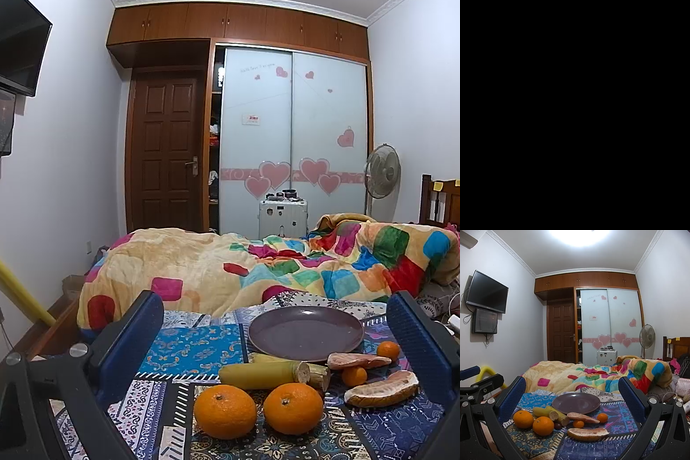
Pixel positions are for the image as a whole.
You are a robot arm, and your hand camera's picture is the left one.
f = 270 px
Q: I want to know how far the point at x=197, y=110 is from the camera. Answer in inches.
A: 104.8 inches
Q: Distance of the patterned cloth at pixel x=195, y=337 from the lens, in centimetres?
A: 44.9 centimetres
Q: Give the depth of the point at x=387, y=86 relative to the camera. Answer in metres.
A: 1.861 metres
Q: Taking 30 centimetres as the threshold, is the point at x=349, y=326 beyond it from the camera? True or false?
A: True
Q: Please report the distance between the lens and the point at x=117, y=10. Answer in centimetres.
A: 183.3 centimetres
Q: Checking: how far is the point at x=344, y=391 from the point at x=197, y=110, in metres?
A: 2.833 metres
